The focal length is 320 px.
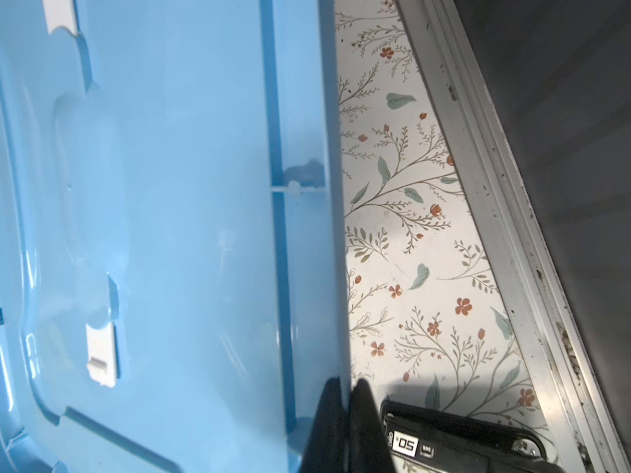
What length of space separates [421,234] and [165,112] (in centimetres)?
26.4

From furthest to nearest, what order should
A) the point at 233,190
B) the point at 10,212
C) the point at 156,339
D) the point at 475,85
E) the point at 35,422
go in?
the point at 475,85, the point at 35,422, the point at 10,212, the point at 156,339, the point at 233,190

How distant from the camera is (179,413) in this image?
13.4 cm

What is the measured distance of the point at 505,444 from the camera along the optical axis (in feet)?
0.904

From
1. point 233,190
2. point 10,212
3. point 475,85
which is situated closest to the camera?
point 233,190

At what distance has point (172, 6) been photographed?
0.334 feet

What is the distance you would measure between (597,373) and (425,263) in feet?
0.733

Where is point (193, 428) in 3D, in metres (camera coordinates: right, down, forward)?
(-0.045, 0.067, 0.132)

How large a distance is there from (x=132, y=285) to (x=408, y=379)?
0.261m

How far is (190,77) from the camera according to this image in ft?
0.336

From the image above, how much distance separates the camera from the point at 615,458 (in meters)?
0.312

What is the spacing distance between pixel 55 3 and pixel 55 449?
0.684 feet

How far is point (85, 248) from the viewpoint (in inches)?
5.82

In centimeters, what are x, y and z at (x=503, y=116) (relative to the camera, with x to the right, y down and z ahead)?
(22.5, -13.4, 35.6)

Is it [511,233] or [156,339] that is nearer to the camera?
[156,339]

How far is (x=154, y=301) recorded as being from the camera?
12.9 centimetres

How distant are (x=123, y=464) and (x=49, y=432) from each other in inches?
2.93

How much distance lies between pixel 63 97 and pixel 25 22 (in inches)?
1.64

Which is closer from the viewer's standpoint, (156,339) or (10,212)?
(156,339)

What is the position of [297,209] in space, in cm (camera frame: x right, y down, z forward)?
(-0.5, -0.7, 8.9)

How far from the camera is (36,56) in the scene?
14.6 centimetres

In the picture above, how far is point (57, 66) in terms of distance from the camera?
13.8 cm

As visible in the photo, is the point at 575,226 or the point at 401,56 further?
the point at 401,56
